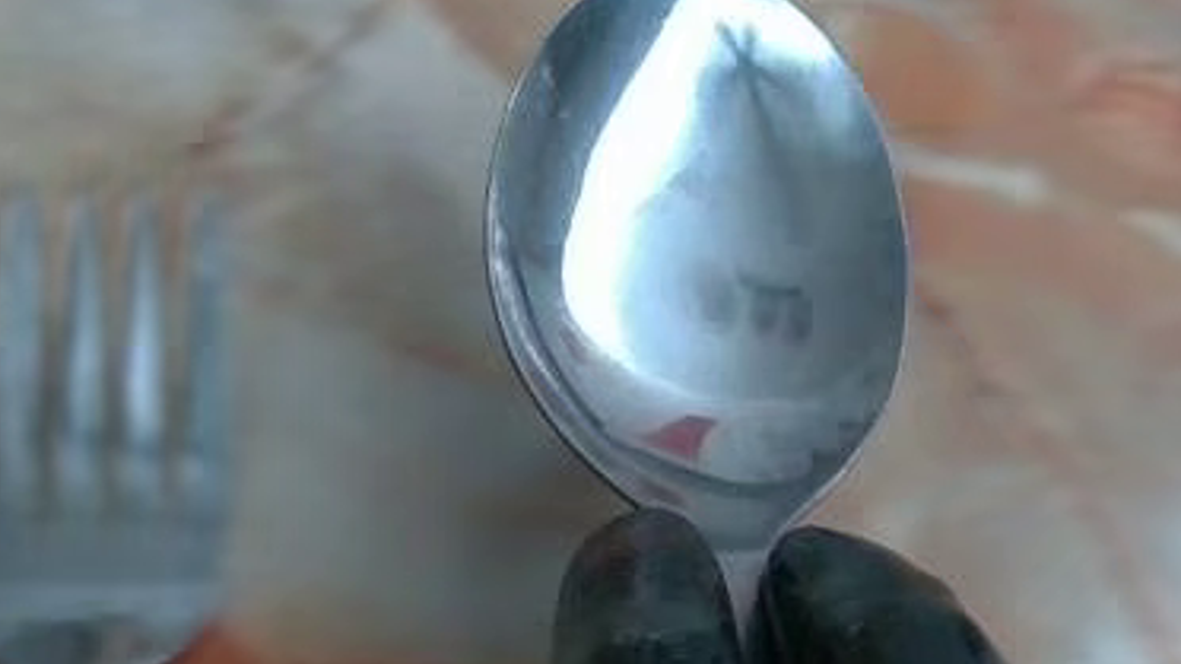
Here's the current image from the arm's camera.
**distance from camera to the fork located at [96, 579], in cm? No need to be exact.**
Roughly 12cm.

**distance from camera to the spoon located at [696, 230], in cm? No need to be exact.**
Roughly 13cm.

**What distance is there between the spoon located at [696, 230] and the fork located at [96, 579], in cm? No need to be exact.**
Roughly 7cm.

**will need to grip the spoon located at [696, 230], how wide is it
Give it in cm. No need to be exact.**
Roughly 5cm.

